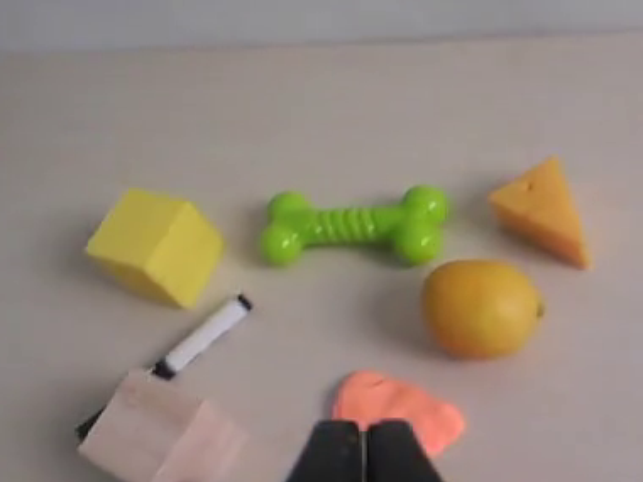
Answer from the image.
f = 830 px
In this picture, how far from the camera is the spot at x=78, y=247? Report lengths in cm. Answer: 69.9
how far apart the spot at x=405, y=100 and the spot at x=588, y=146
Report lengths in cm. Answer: 15.5
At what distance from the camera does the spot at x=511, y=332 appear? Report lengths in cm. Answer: 45.9
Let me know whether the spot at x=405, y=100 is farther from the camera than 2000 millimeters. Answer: no
